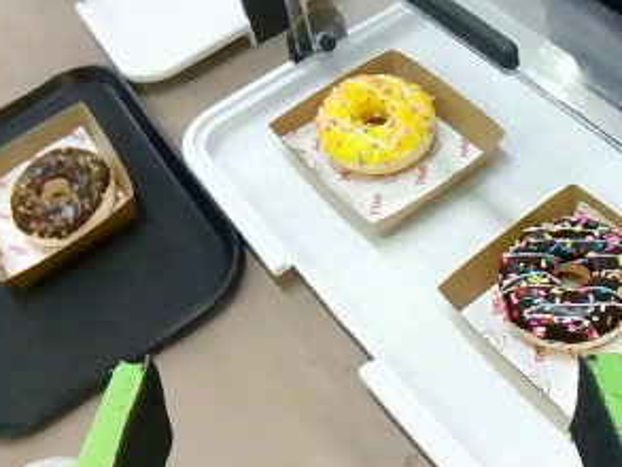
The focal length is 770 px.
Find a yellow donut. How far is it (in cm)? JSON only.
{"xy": [378, 122], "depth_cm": 61.1}
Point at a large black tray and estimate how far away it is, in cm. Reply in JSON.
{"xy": [24, 355], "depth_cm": 51.7}
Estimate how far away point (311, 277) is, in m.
0.525
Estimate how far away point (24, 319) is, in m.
0.539
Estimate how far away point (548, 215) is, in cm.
52.7
